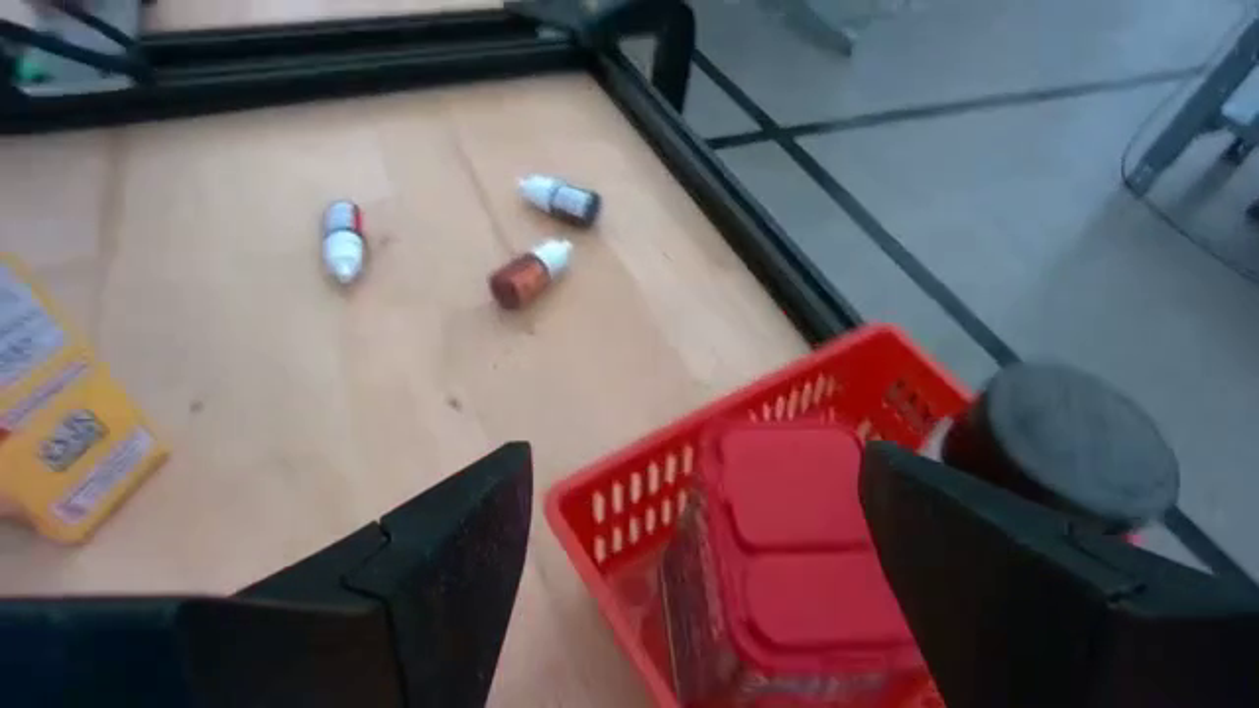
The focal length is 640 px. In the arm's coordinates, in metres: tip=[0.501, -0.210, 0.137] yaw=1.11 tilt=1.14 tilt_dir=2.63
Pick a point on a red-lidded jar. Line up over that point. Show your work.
Red-lidded jar: at (789, 632)
Spot straight below the gripper: (646, 634)
Gap right in the image ≈ 0.029 m
Gap up in the image ≈ -0.008 m
Image right, in the arm's axes = (cos(yaw), sin(yaw)) = (cos(1.11), sin(1.11)) = (0.445, 0.896)
Image up, in the arm's axes = (-sin(yaw), cos(yaw)) = (-0.896, 0.445)
Move = gap right · image right + gap up · image up = 0.029 · (0.445, 0.896) + (-0.008) · (-0.896, 0.445) = (0.020, 0.022) m
Target = tip + move = (0.501, -0.210) + (0.020, 0.022) = (0.521, -0.188) m
Distance to move = √(0.020² + 0.022²) = 0.030 m
Lined up to begin with (within 0.02 m)? 0.030 ≥ 0.02, so no
